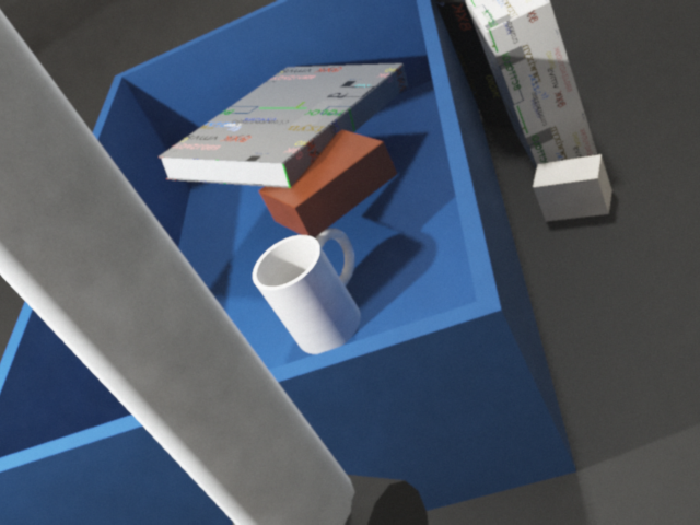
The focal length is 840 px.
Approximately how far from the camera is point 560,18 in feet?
3.332

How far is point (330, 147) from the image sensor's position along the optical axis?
806 mm

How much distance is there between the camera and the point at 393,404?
529mm

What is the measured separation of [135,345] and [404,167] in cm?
66.1

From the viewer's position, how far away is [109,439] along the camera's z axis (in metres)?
0.546

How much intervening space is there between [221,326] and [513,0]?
1.715 ft

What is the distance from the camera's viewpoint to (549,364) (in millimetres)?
654

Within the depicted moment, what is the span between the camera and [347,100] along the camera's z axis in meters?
0.861

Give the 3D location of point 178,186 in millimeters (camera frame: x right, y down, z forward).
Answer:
(-220, -98, 1070)

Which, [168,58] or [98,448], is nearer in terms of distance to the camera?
[98,448]

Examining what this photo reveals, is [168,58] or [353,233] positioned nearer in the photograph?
[353,233]

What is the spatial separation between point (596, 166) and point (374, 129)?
0.344 m

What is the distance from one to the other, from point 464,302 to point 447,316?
9.82 inches

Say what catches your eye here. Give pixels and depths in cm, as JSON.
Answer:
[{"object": "block", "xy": [573, 188], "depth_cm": 73.4}, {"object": "mug", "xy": [314, 293], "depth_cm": 72.5}, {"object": "book", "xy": [283, 125], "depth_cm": 84.1}, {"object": "box", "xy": [534, 78], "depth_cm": 75.0}]

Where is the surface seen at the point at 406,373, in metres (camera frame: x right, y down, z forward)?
(0.034, 0.068, 0.511)

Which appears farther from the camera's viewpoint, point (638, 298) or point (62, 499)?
point (638, 298)

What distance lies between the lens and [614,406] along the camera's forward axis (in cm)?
60.3

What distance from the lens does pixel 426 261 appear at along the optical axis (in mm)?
797
